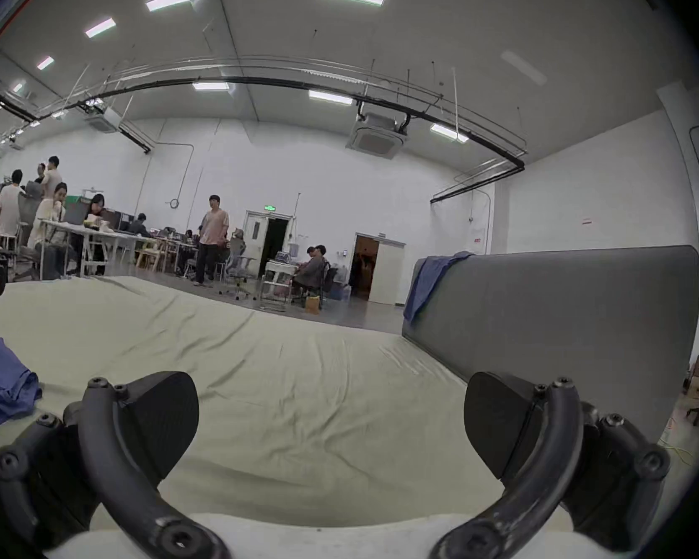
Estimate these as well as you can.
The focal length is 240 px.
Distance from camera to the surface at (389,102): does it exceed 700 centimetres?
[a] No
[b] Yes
[a]

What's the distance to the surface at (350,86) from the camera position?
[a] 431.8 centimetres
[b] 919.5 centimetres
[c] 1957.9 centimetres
[a]

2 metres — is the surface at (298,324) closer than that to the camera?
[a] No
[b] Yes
[b]

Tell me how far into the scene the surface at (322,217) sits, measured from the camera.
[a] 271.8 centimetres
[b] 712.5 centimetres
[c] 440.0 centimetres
[b]

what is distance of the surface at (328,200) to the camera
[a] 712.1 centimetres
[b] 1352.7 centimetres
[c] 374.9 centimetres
[a]

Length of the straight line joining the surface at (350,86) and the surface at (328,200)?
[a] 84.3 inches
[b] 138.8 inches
[b]

